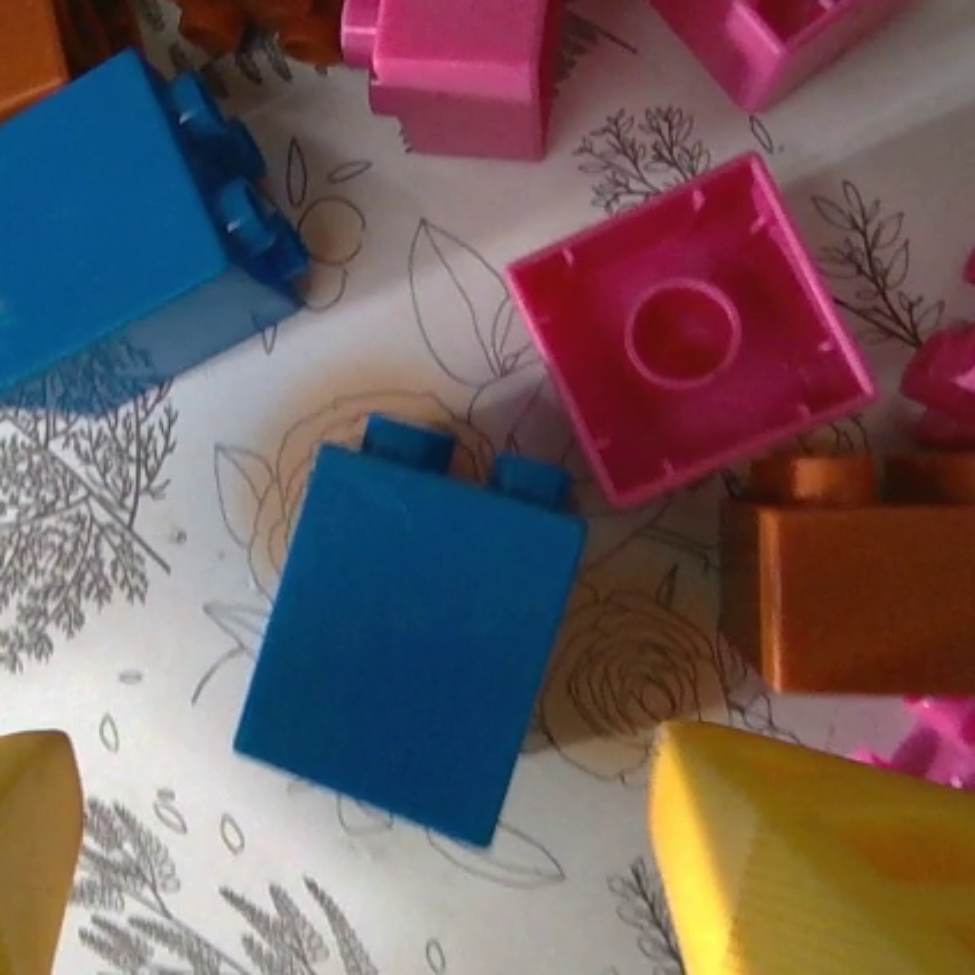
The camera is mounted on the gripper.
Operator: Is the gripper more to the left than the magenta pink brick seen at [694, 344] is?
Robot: yes
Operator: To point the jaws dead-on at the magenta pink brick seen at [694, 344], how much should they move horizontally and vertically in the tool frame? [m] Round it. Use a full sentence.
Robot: The alignment correction needed for the magenta pink brick seen at [694, 344] in the end effector's frame is 0.04m right and 0.04m up.
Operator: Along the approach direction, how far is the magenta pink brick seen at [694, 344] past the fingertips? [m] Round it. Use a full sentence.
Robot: In the gripper's forward direction, the gap from the tips to the magenta pink brick seen at [694, 344] measures 0.03m.
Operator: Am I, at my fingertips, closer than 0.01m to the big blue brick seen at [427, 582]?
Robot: no
